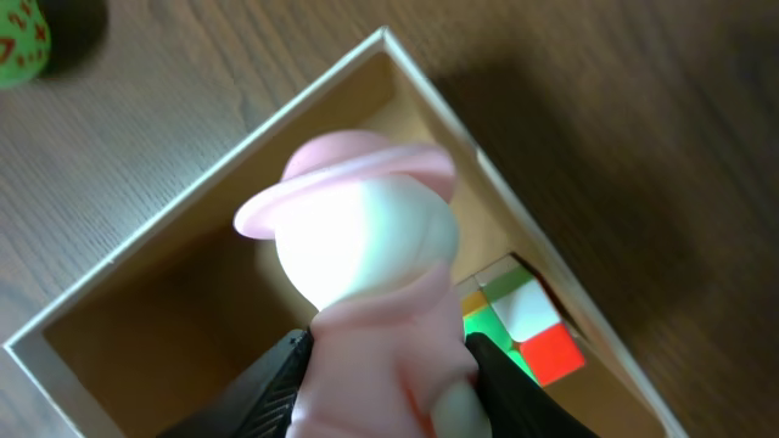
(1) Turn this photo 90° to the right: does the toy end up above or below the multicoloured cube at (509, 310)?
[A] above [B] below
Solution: [A] above
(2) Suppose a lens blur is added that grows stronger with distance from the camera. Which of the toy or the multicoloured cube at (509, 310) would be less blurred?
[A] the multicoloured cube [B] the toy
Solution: [B] the toy
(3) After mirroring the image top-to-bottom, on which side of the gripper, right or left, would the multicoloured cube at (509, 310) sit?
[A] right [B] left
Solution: [A] right
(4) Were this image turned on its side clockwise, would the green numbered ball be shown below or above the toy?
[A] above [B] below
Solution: [A] above
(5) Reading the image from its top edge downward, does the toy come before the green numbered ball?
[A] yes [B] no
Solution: [B] no
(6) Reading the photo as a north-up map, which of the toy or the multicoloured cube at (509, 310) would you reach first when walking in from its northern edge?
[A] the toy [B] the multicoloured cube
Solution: [A] the toy
